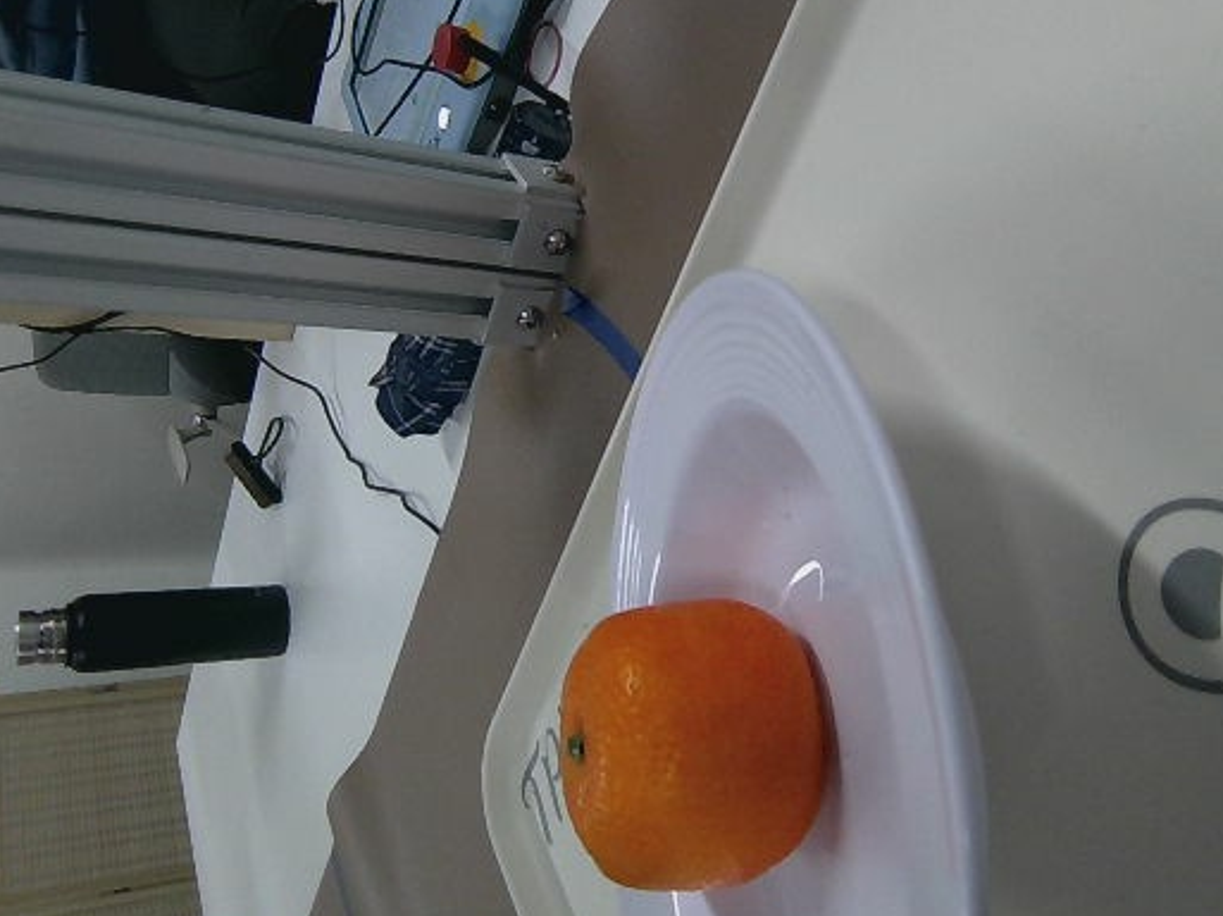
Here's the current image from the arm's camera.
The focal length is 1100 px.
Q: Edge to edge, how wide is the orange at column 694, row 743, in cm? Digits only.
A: 5.6
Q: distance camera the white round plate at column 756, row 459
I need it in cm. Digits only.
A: 24.7
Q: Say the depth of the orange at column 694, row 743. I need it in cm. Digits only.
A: 20.8
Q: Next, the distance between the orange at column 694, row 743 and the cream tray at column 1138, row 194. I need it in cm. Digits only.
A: 13.8
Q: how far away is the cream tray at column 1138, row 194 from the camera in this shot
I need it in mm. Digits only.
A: 220
